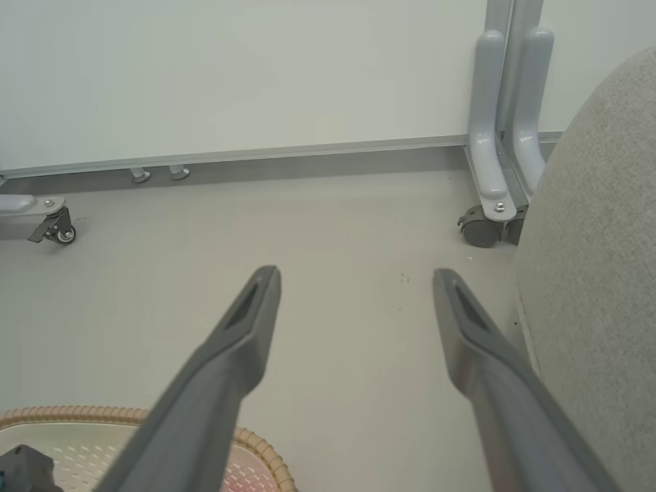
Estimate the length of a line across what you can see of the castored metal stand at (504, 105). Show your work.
Physical size ~ 10.6 cm
Edges: (470, 102), (540, 109)
Size in pixels = sqrt((540 - 470)**2 + (109 - 102)**2) = 70 px
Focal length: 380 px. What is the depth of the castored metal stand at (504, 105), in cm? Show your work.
Depth = focal length * physical size / size in pixels = 380 * 10.6 / 70 = 57.5 cm
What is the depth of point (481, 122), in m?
0.609
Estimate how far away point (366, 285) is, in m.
0.540
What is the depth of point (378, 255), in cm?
57.9
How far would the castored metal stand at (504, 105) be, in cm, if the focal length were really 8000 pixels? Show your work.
Depth = focal length * physical size / size in pixels = 8000 * 10.6 / 70 = 1211.4 cm
